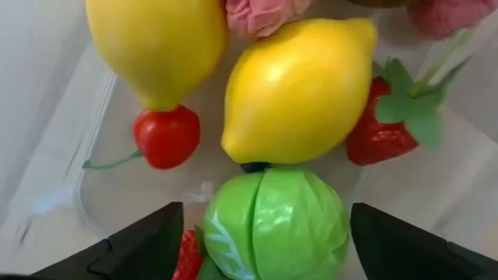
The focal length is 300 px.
please estimate depth for the lime located at (275, 230)
Report lengths in cm. No need to be exact. Answer: 9cm
